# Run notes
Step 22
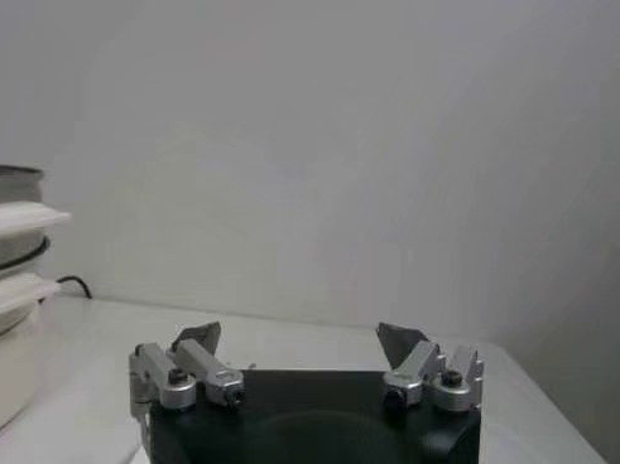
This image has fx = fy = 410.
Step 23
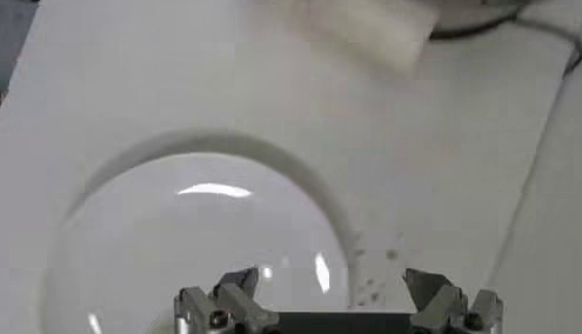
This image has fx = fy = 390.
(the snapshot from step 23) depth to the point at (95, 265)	40 centimetres
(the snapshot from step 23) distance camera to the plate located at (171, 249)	42 centimetres
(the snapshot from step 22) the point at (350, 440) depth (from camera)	13 centimetres
